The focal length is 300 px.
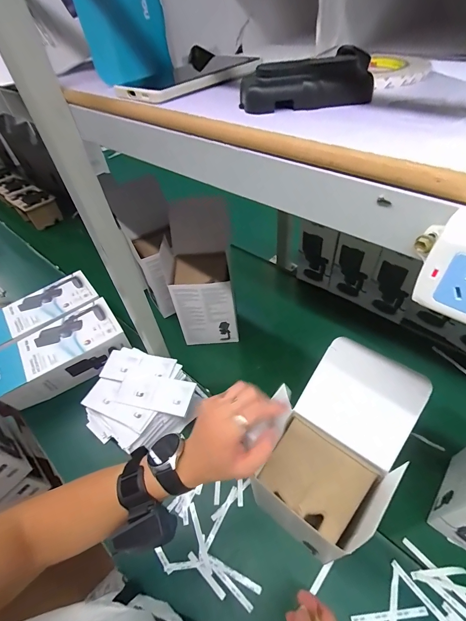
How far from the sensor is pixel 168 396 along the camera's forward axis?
25.61 inches

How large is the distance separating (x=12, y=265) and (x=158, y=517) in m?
1.45

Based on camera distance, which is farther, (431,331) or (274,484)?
(431,331)

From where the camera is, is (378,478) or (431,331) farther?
(431,331)

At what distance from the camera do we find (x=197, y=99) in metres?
0.33

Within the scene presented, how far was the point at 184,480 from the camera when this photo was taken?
341 mm

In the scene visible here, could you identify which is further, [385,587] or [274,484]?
[385,587]

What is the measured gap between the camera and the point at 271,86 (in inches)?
9.60

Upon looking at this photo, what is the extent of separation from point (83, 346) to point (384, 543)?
740mm

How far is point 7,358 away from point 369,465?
81.9cm

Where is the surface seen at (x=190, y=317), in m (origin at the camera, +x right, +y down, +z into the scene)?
(-0.108, 0.021, 0.790)

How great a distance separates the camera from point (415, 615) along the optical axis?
45.3 cm

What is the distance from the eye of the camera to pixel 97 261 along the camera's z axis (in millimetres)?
1842

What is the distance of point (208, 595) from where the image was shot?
1.614 feet

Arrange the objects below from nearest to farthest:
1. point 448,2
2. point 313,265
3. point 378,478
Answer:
point 378,478
point 448,2
point 313,265

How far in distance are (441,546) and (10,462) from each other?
2.895ft

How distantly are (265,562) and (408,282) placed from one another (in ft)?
2.26

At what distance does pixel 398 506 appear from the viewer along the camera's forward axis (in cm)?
57.6

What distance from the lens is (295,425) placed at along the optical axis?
459 mm

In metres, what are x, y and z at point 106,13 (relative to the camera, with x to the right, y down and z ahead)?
(-0.156, -0.369, 0.393)

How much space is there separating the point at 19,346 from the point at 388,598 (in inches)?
36.03

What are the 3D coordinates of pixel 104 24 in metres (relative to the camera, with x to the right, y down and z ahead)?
(-0.174, -0.387, 0.429)

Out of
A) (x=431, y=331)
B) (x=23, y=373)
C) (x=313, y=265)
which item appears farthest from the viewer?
(x=313, y=265)
